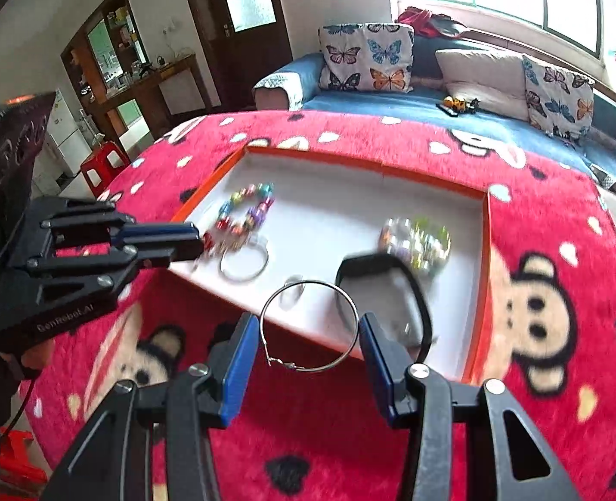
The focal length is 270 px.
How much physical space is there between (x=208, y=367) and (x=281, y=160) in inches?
11.06

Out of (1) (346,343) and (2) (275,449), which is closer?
(2) (275,449)

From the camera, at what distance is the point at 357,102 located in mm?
1221

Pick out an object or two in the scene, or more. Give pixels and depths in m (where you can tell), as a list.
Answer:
- large silver hoop earring (311, 326)
- orange-rimmed white tray (481, 240): 0.205 m
- black bangle (397, 291)
- colourful bead bracelet (248, 214)
- red stool (104, 166): 1.536 m
- clear bead bracelet (416, 238)

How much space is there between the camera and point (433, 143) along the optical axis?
1.064 ft

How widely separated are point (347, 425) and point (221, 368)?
0.388ft

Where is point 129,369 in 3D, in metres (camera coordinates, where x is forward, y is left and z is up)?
(0.188, 0.169, -0.111)

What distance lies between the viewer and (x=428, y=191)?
249mm

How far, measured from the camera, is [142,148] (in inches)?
99.76

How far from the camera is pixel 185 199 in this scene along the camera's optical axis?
33.0 cm

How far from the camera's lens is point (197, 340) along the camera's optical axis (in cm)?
20.1

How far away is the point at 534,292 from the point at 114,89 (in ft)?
9.886

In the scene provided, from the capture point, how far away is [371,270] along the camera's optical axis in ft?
0.681

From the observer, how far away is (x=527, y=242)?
0.200 metres

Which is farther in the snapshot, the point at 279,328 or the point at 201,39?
the point at 201,39

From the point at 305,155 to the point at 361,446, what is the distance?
292 millimetres

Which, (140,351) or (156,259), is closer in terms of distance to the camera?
(156,259)

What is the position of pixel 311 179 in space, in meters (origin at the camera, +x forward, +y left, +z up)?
(0.301, -0.004, 0.083)
